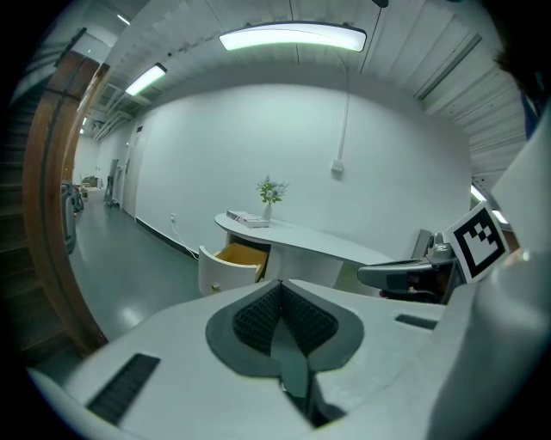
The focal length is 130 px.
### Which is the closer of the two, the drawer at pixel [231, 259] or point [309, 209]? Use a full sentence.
When the drawer at pixel [231, 259] and point [309, 209] are compared by distance to the camera, the closer is the drawer at pixel [231, 259].

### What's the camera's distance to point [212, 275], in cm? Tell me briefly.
The camera sees point [212, 275] at a depth of 42.3 cm.

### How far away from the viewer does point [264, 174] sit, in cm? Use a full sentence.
From where the picture was taken, point [264, 174] is about 113.7 cm away.

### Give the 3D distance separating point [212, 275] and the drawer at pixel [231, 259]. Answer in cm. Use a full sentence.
The segment joining point [212, 275] and the drawer at pixel [231, 259] has a length of 32.4 cm.

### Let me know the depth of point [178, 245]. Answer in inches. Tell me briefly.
Along the camera's viewing axis, point [178, 245] is 56.2 in out.

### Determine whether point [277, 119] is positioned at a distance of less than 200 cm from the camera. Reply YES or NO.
YES

